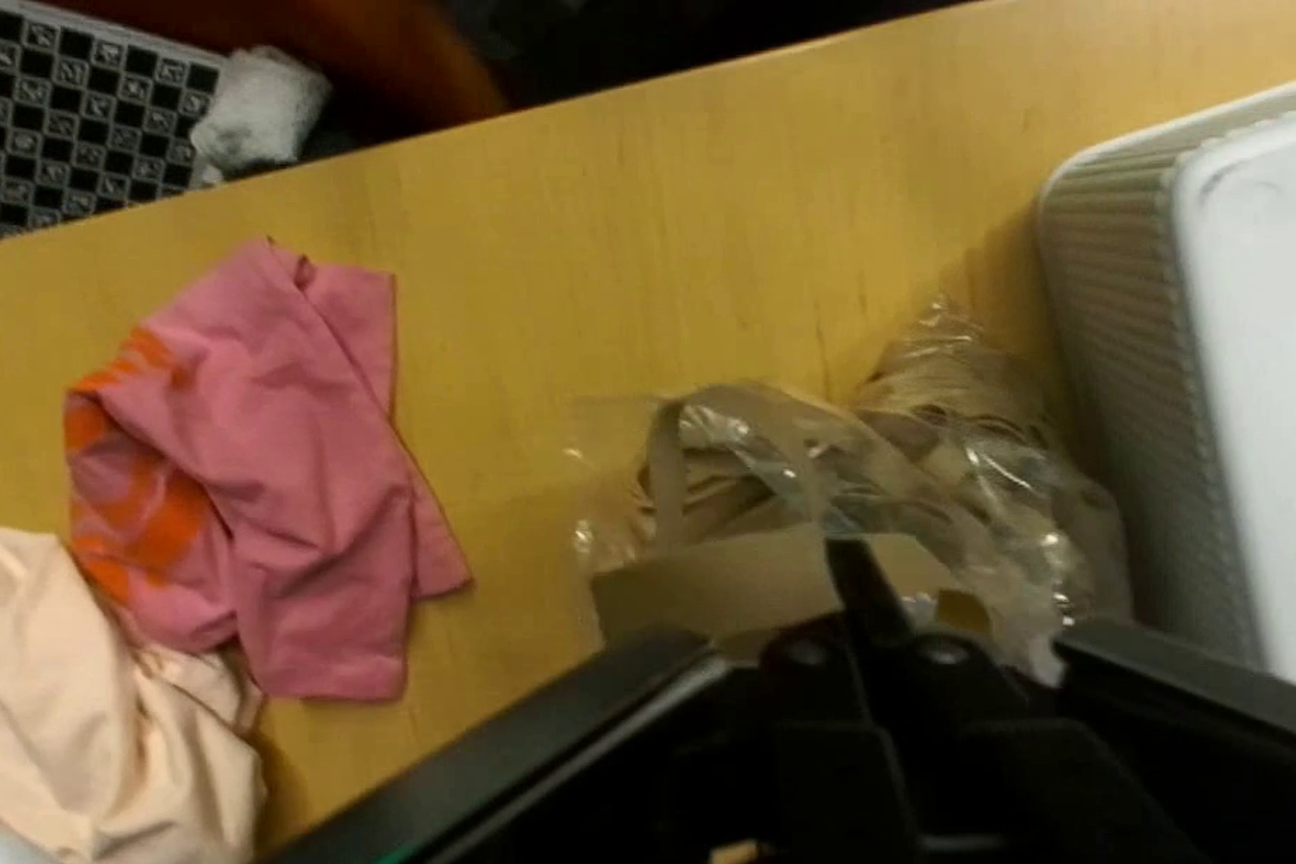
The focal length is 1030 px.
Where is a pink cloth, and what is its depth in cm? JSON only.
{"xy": [261, 532], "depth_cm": 47.8}
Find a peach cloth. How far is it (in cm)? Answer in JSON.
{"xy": [92, 722], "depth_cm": 49.9}
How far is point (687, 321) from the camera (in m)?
0.460
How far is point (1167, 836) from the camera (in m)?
0.084
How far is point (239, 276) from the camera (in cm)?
48.7
